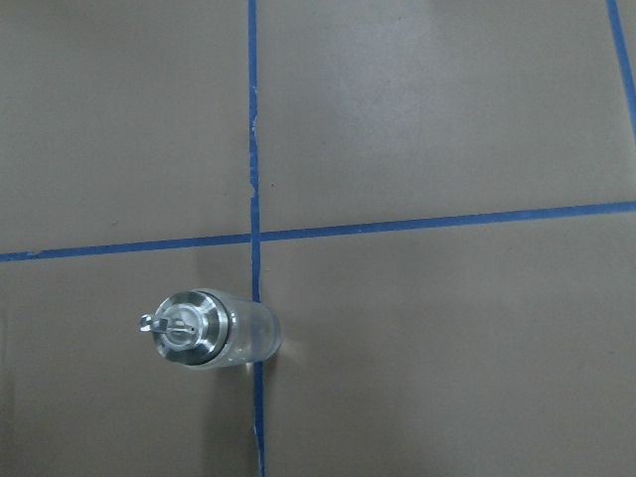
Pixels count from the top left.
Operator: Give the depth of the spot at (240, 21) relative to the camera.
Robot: 556 millimetres
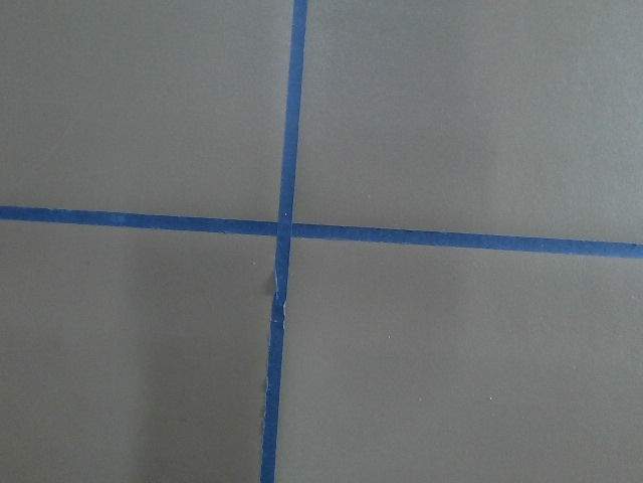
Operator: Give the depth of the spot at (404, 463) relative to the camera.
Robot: 323 millimetres
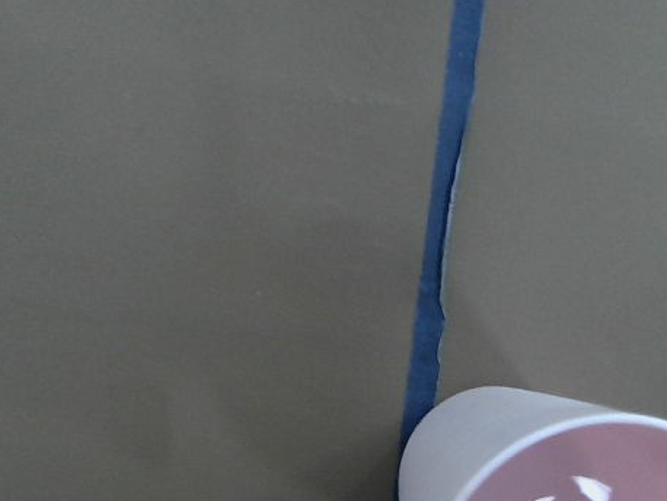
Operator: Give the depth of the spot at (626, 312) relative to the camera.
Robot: 216 millimetres
